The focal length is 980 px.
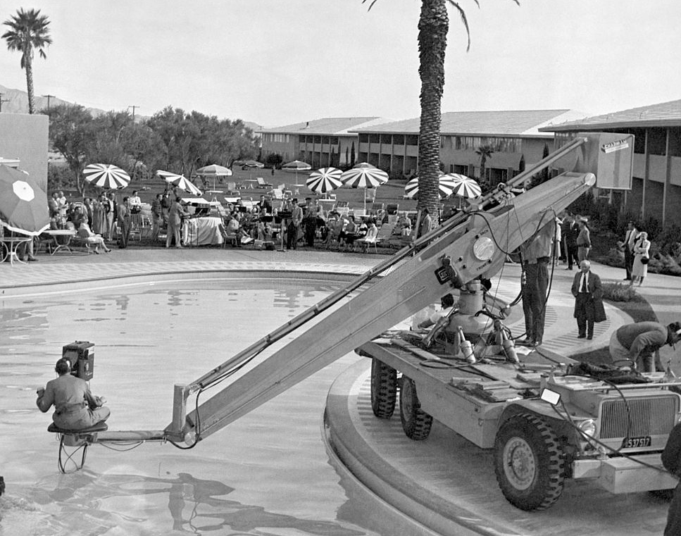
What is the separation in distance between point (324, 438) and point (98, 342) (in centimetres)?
642

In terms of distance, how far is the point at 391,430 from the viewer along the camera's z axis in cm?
1113

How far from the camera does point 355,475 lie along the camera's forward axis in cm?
992

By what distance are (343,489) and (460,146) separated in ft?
225

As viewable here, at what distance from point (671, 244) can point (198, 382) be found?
2564cm

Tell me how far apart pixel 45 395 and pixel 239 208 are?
30467 millimetres

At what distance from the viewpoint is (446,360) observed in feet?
34.0

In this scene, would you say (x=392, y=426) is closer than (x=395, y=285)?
No

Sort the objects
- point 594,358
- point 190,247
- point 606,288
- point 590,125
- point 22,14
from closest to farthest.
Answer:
1. point 594,358
2. point 606,288
3. point 190,247
4. point 590,125
5. point 22,14

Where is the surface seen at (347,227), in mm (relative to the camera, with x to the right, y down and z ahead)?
(229, -1325, 31845)

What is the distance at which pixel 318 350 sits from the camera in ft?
30.5

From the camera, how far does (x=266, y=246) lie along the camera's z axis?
102ft

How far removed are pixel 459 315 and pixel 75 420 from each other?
416 cm

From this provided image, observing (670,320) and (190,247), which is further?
(190,247)

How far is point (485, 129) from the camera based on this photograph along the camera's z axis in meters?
73.1

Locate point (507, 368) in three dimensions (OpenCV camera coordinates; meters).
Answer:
(1.72, 1.03, 10.09)

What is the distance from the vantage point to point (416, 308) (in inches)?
374

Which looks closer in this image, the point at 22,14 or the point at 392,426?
the point at 392,426

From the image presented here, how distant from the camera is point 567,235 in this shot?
1072 inches

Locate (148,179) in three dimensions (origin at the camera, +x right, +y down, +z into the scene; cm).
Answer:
(-1415, -650, 7255)

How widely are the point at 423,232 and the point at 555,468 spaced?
2106 centimetres

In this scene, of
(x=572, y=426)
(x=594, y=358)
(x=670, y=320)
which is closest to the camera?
(x=572, y=426)

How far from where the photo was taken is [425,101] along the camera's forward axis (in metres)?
31.7
